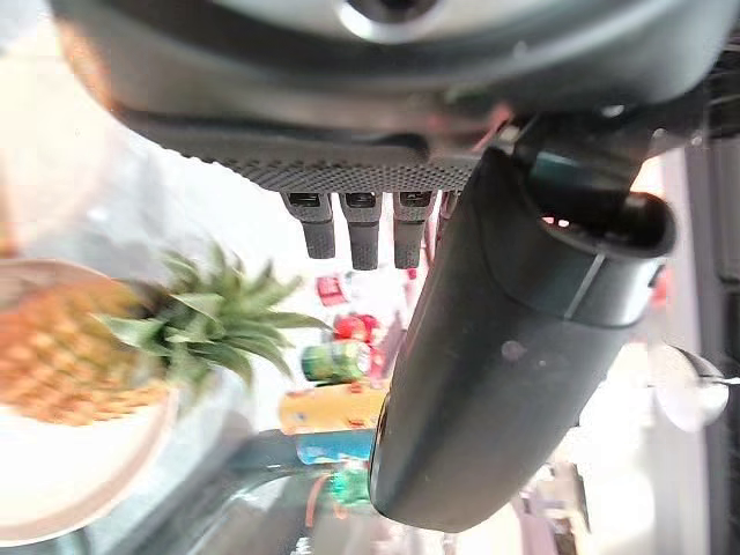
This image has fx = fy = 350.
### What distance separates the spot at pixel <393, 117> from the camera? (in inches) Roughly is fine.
2

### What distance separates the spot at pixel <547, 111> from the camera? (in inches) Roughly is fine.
2

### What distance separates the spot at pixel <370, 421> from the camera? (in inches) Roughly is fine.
18

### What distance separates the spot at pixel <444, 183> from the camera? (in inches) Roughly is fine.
3

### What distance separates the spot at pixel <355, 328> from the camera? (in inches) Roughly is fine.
27

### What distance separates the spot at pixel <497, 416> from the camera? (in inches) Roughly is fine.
3

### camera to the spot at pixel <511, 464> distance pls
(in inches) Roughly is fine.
3

